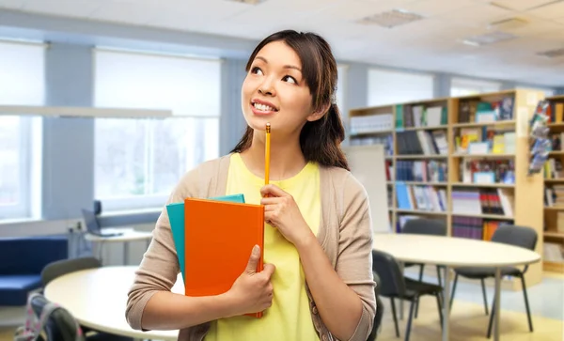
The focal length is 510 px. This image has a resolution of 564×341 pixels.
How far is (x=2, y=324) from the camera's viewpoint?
14.3 ft

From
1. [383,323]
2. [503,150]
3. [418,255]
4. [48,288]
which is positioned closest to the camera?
[48,288]

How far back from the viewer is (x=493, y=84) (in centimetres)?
1042

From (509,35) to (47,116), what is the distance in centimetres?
562

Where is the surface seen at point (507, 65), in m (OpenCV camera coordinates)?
(3.89, -1.82, 8.74)

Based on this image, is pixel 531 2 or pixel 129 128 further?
pixel 129 128

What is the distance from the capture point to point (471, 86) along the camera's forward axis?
10.0m

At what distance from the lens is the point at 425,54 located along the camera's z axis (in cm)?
769

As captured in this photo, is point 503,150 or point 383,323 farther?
point 503,150

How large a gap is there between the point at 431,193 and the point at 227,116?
9.55 feet

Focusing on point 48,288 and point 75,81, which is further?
point 75,81

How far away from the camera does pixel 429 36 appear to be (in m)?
6.45

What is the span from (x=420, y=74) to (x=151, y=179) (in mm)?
5188

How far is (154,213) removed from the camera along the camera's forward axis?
641 centimetres

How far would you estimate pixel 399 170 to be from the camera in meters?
6.59

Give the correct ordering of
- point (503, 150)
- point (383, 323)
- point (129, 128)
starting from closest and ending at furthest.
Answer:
point (383, 323) → point (503, 150) → point (129, 128)

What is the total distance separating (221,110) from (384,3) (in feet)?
9.28

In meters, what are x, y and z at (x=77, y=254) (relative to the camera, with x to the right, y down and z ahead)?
(-2.36, 0.97, 5.85)

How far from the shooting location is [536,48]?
7.34m

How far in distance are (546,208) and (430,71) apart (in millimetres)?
3806

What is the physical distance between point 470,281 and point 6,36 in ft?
19.2

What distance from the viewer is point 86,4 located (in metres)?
4.90

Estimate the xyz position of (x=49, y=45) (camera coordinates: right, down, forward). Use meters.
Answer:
(-2.59, -1.39, 5.64)
